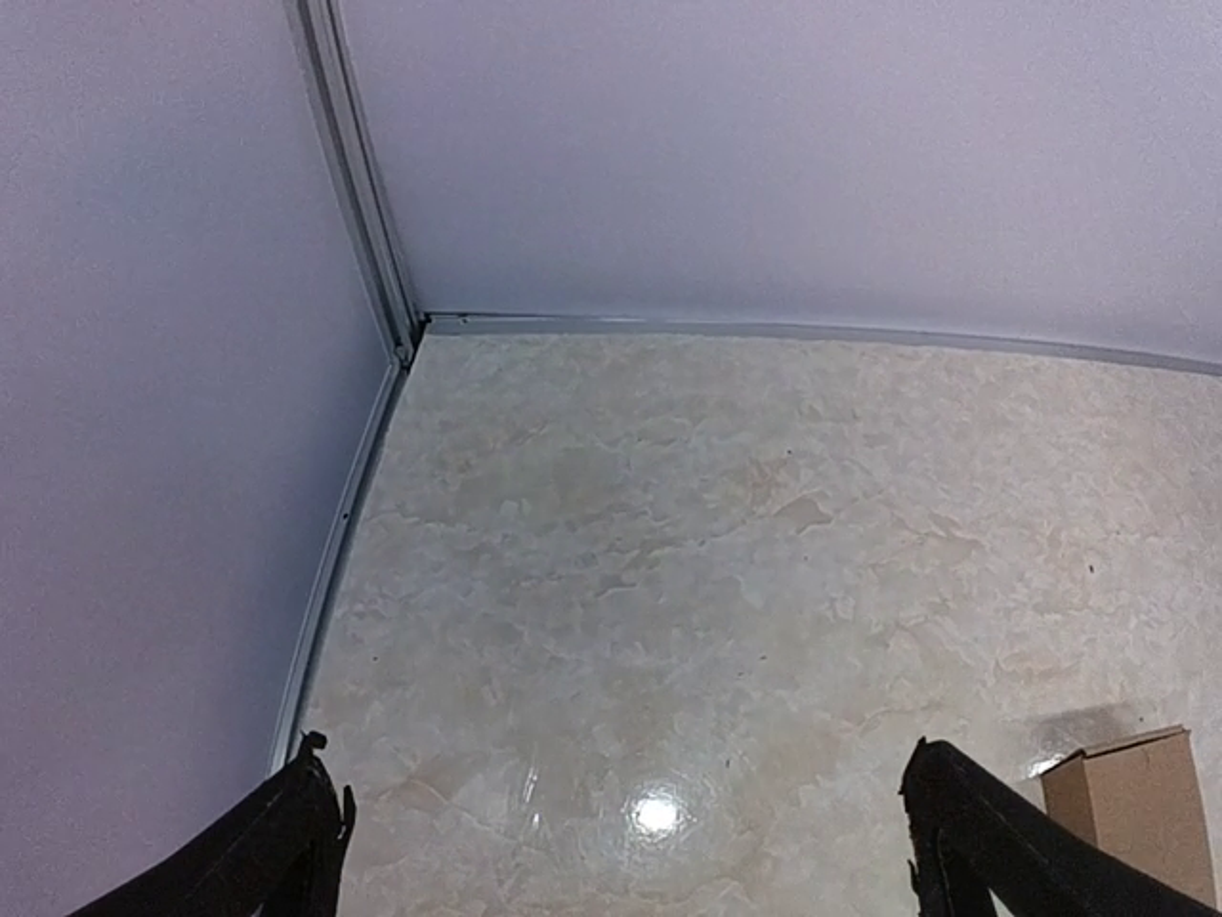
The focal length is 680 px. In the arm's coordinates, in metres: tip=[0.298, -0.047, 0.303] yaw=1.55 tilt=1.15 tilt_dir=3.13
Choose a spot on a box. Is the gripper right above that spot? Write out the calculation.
Box: pixel (1127, 793)
Going straight down, the gripper lands at: (629, 892)
Error right in the image ~ 0.294 m
Error up in the image ~ 0.004 m
Image right, in the arm's axes = (cos(yaw), sin(yaw)) = (cos(1.55), sin(1.55)) = (0.021, 1.000)
Image up, in the arm's axes = (-sin(yaw), cos(yaw)) = (-1.000, 0.021)
Move = error right * image right + error up * image up = 0.294 * (0.021, 1.000) + 0.004 * (-1.000, 0.021) = (0.002, 0.294) m
Goal = tip + move = (0.298, -0.047) + (0.002, 0.294) = (0.300, 0.247) m
Length of the move = sqrt(0.002**2 + 0.294**2) = 0.294 m
Lined up (within 0.02 m)? 0.294 >= 0.02, so no
